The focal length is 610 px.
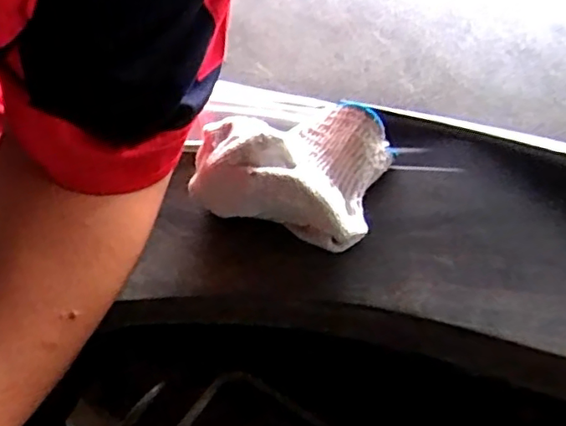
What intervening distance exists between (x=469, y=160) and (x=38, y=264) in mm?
241

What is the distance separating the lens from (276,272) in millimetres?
330

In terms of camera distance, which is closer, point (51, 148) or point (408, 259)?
point (51, 148)

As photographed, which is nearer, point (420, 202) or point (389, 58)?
point (420, 202)

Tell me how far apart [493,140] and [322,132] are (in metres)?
0.10

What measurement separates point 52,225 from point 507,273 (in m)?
0.23

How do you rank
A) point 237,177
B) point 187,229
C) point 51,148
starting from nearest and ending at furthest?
point 51,148
point 237,177
point 187,229

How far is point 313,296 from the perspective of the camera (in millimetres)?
322

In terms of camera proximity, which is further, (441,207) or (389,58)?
(389,58)

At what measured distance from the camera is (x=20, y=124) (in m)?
0.27

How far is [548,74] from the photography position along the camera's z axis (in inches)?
72.62

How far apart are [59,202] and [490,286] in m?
0.21

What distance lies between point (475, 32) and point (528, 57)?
6.95 inches

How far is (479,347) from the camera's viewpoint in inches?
11.87

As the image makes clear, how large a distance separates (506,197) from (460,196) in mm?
25

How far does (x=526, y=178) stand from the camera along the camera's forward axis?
0.35 m

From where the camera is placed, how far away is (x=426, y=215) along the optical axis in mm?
338

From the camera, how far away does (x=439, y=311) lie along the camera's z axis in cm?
31.1

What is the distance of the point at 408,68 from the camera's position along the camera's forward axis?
1.78m

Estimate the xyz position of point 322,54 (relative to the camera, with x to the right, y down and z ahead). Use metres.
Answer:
(0.113, -0.458, 1.762)

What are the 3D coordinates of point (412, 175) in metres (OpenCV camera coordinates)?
(0.073, -0.021, 0.349)

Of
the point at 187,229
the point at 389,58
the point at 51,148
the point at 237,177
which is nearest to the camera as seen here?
the point at 51,148

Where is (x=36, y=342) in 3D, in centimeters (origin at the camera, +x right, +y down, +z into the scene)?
(-10.7, 5.6, 25.7)
